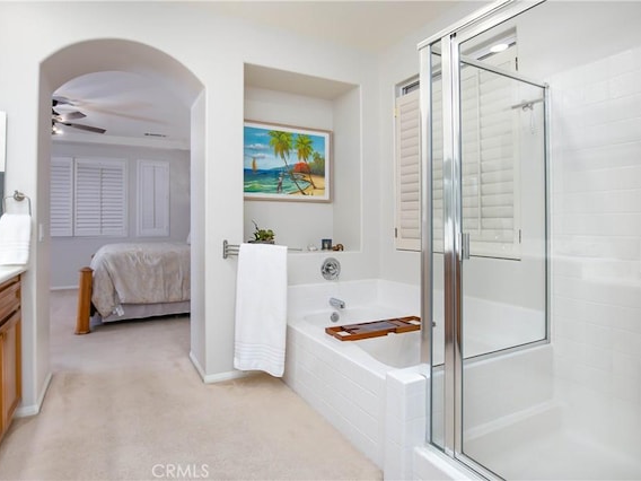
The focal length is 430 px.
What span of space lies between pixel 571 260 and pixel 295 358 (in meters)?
1.67

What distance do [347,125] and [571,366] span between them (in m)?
2.42

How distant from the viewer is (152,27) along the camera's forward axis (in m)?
2.73

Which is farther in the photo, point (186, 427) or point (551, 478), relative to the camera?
point (186, 427)

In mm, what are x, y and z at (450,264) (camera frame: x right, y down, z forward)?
(536, 100, 1749)

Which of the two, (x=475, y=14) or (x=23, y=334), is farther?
(x=23, y=334)

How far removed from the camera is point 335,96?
145 inches

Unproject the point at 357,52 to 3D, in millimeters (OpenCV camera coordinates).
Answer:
(292, -1485, 3387)

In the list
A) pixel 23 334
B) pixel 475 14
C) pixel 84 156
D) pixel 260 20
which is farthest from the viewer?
pixel 84 156

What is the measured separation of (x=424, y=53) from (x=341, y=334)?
5.02 ft

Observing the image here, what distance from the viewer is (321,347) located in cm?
242

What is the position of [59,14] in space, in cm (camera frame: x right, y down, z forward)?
(-150, -130, 252)

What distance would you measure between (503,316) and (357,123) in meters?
1.99

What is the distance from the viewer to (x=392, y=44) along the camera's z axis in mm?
3290

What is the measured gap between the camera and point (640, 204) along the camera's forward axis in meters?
1.75

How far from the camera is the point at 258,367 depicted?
2745mm

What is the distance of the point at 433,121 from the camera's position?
5.90ft

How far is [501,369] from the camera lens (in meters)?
1.95

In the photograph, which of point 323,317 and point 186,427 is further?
point 323,317

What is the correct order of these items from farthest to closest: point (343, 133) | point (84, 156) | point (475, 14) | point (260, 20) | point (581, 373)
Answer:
point (84, 156)
point (343, 133)
point (260, 20)
point (581, 373)
point (475, 14)

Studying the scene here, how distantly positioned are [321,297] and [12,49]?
239 centimetres

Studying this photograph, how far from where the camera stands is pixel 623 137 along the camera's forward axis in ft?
5.96

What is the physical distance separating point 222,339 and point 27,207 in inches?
54.8
